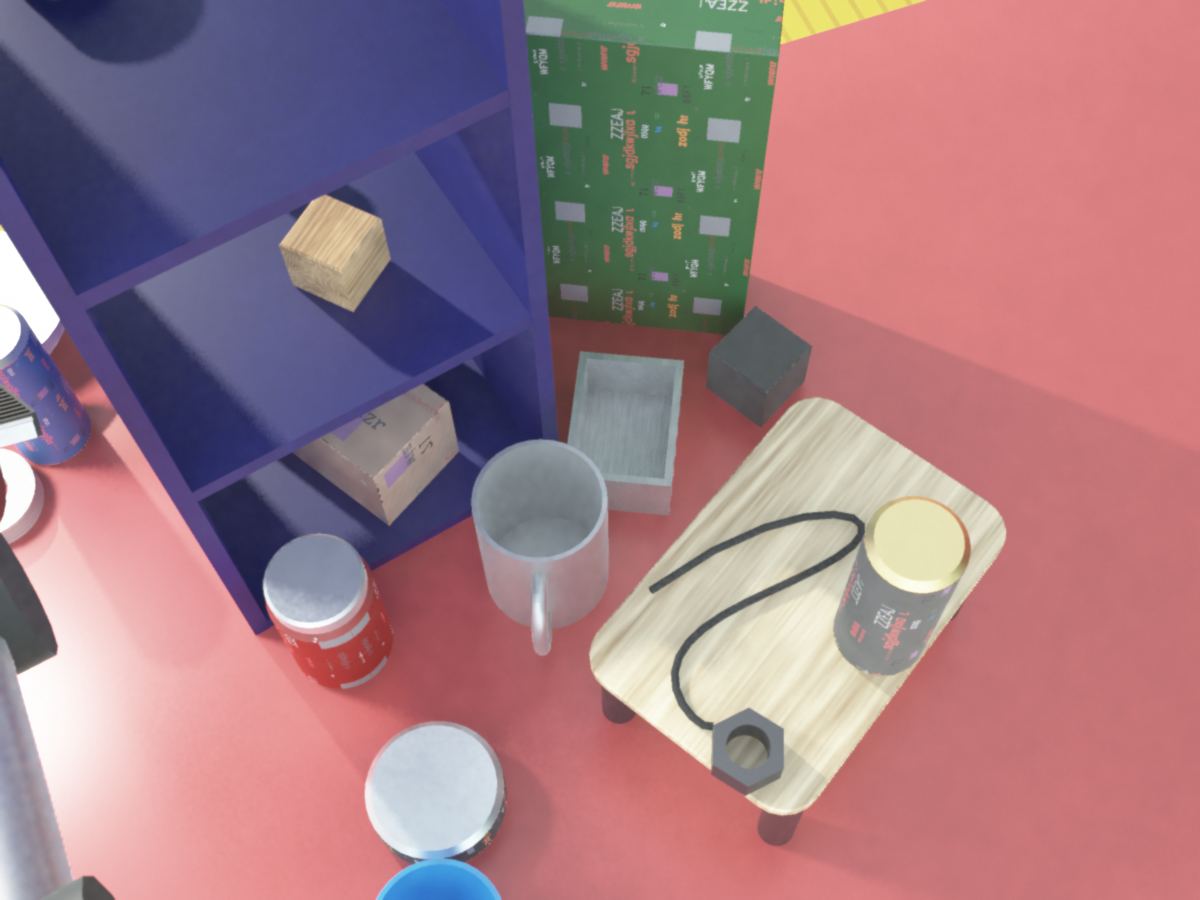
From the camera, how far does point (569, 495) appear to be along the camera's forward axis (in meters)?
0.978

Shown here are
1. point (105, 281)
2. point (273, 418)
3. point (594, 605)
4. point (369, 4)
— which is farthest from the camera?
point (594, 605)

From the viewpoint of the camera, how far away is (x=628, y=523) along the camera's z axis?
1017mm

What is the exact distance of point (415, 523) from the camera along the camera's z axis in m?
1.007

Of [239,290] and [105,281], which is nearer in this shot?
[105,281]

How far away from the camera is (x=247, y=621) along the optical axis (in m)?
0.959

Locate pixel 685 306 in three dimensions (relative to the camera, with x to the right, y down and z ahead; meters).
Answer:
(0.061, -0.103, 1.060)

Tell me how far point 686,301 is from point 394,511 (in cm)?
25.5

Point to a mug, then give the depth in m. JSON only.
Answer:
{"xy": [538, 522], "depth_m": 1.014}

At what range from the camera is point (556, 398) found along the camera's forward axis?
1.064 meters

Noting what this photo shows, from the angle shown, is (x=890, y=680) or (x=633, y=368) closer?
(x=890, y=680)

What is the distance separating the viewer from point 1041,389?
41.83 inches

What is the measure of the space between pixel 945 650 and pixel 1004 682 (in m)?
0.042

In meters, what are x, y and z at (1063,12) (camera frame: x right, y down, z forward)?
(0.386, -0.364, 1.229)

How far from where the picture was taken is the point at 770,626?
0.860 meters

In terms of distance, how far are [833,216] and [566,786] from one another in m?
0.485

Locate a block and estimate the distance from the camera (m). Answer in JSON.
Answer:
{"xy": [758, 366], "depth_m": 1.015}

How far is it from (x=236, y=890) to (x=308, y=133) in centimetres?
48.3

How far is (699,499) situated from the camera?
1.025 meters
